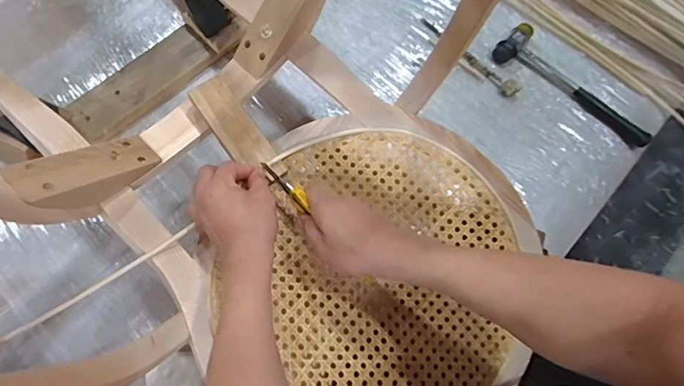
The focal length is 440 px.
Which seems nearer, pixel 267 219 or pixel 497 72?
pixel 267 219

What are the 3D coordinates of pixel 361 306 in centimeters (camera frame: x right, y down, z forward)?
(2.1, 14.1, 57.2)

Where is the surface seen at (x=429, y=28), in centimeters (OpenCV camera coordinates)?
(15.7, -30.4, 81.2)

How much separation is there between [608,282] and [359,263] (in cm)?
21.1

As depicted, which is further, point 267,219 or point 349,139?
point 349,139

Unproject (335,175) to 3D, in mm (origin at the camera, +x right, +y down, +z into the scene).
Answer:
(-11, -25, 589)

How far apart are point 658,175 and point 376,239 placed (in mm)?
1580

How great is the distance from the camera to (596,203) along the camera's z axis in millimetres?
749

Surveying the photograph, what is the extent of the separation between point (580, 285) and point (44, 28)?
0.887 meters

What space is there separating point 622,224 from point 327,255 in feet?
4.795

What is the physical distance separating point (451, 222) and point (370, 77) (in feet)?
0.990

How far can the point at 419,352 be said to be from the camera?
22.96 inches

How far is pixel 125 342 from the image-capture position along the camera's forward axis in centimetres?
58.6

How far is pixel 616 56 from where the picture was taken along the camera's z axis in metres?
0.832

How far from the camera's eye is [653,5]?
79.2 centimetres

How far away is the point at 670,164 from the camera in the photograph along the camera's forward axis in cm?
165.2

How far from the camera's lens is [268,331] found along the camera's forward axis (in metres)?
0.421

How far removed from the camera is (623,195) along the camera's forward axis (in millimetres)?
1622

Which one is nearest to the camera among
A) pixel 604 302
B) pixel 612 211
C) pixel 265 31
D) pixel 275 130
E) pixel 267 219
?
pixel 604 302

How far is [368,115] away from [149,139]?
0.299 m

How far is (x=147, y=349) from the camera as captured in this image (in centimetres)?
42.8

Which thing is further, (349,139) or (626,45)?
(626,45)

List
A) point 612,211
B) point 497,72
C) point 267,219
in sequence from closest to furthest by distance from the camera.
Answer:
point 267,219 → point 497,72 → point 612,211
